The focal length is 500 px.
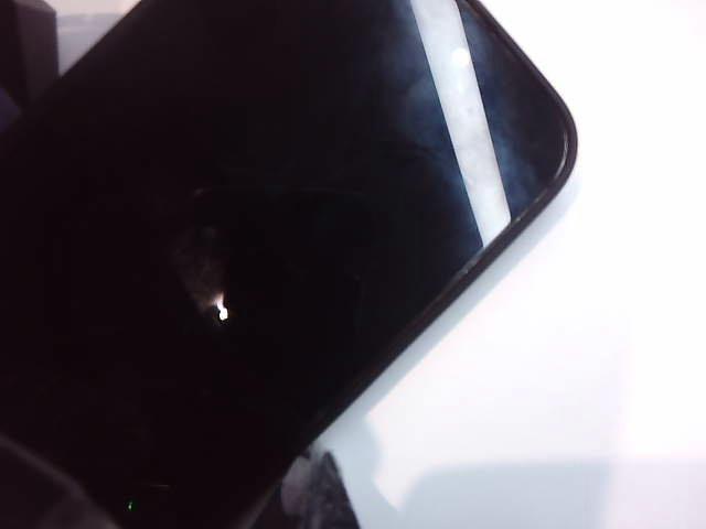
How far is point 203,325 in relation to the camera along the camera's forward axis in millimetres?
113

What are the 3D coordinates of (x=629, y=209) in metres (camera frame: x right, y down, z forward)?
(0.057, -0.011, 0.106)

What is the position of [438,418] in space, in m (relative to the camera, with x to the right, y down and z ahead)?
(0.016, 0.032, 0.105)

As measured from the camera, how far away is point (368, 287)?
0.364 ft

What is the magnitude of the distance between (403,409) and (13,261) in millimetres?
97

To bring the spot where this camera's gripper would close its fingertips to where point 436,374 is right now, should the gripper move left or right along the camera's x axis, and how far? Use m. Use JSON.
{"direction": "right", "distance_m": 0.025}

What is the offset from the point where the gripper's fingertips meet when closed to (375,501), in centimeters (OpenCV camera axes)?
(1.2, 1.2, 0.8)

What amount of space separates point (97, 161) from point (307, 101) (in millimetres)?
52

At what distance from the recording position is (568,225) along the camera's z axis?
108mm

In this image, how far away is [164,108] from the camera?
0.120 m

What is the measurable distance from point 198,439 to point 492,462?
2.45 inches

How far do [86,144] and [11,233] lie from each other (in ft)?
0.090

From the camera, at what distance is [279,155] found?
0.116 meters

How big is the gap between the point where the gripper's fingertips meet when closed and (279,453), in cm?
1.6

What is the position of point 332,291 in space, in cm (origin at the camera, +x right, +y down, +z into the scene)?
(-0.6, 0.6, 11.2)

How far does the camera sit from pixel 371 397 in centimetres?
10.8

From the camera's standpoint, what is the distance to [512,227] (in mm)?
108

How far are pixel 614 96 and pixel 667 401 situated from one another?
0.066m

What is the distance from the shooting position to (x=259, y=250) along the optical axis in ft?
0.377

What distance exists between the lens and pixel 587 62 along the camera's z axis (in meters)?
0.115

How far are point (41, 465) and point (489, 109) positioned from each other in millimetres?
126
